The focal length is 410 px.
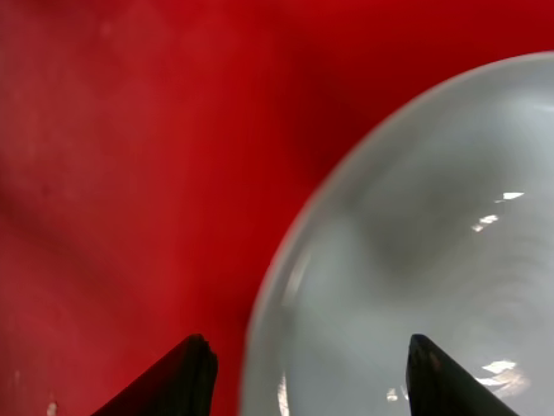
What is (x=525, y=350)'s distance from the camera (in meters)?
0.141

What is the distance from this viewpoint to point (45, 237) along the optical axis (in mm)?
112

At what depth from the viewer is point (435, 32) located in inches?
4.77

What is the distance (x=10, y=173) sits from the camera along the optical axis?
10.8 centimetres

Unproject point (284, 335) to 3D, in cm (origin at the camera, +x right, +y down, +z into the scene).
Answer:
(0.3, 4.2, 13.7)

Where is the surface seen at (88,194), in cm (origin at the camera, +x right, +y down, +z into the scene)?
(-5.0, -0.4, 11.3)

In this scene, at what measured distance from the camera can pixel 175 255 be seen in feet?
0.390

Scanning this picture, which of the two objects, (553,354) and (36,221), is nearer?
(36,221)

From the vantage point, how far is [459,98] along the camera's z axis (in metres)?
0.127

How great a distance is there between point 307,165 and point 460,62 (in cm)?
5.9

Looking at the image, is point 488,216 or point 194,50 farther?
point 488,216

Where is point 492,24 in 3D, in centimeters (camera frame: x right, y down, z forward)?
(6.8, -5.8, 12.4)

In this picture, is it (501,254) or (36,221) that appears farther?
(501,254)

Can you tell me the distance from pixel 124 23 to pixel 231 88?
30 mm

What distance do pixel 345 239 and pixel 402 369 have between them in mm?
52

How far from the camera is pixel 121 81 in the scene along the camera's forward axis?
110mm

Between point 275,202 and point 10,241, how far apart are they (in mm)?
69

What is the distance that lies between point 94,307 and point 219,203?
45 mm

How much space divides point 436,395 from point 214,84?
3.60 inches

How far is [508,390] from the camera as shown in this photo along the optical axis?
0.460ft

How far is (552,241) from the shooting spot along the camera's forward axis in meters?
0.137
